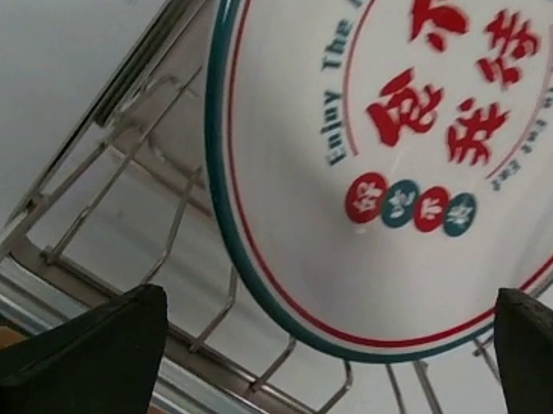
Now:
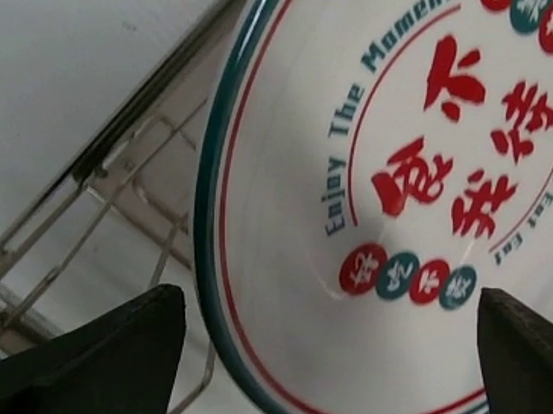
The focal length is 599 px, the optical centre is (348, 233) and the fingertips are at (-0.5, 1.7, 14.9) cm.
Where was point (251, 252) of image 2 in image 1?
[261, 185]
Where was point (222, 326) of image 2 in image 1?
[244, 258]
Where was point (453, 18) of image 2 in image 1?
out of view
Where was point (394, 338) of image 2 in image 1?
[402, 263]
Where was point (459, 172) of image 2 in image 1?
[450, 101]
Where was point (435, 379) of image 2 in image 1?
[445, 301]
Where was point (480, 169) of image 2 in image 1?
[470, 97]
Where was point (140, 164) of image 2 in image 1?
[154, 123]
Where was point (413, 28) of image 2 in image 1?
out of view
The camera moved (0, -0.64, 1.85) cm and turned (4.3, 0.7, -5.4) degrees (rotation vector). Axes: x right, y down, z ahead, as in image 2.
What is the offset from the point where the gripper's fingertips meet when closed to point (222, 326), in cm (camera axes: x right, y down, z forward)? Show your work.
In image 1: (244, 258)
Lens distortion: small
Without the rotation = (244, 258) rotated by (-4.3, -0.7, 5.4) degrees = (232, 293)
Disparity in y = 293 - 326 = -33 px
Pixels from centre = 293 - 233 = 60 px
Depth = (focal length × move down - pixels from centre × move ahead) / disparity = (599 × (-0.64) - 60 × 1.85) / (-33) = (-383.36 - 111) / (-33) = -494.36 / (-33) = 15.0 cm
Right of the camera = (x - centre x) × depth / focal length = (222 - 348) × 15.0 / 599 = -3.2 cm
Down from the camera = (y - centre y) × depth / focal length = (326 - 233) × 15.0 / 599 = 2.3 cm
From the fingertips = (right, down, depth) - fingertips = (-3.2, 2.3, 15.0) - (-0.5, 1.7, 14.9) = (-2.7, 0.6, 0.1) cm
Would closing now pinch that exact spot? maybe
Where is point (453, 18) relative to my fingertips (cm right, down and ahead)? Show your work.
In image 1: out of view, so can't triangulate
Depth ≈ 16.4 cm
Right of the camera = (x - centre x) × depth / focal length = (453 - 348) × 16.4 / 599 = 2.9 cm
Down from the camera = (y - centre y) × depth / focal length = (18 - 233) × 16.4 / 599 = -5.9 cm
From the fingertips = (right, down, depth) - fingertips = (2.9, -5.9, 16.4) - (-0.5, 1.7, 14.9) = (3.4, -7.6, 1.5) cm
Would closing now pinch that exact spot? no
